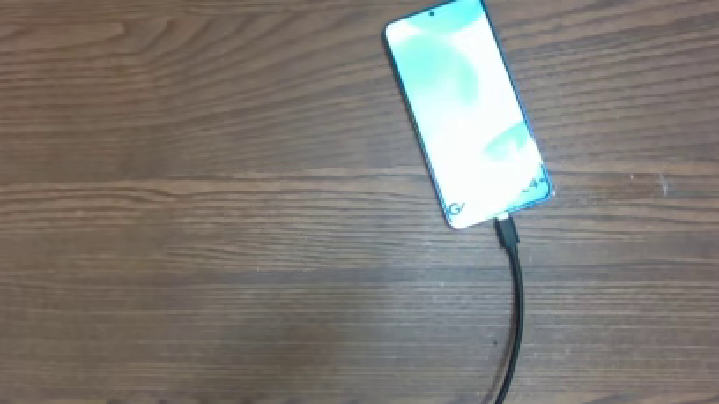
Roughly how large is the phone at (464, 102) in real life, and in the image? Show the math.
Physical size ≈ 15.6 cm
Endpoints: (431, 7), (502, 213)
Size in pixels = √((502 - 431)² + (213 - 7)²) = 218 px
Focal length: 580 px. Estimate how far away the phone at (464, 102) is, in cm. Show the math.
Distance from the camera = focal length × physical size / size in pixels = 580 × 15.6 / 218 = 41.5 cm
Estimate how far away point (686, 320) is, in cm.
39.3
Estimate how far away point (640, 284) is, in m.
0.40
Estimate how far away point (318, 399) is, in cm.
40.8
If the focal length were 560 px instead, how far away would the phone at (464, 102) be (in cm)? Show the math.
Distance from the camera = focal length × physical size / size in pixels = 560 × 15.6 / 218 = 40.1 cm
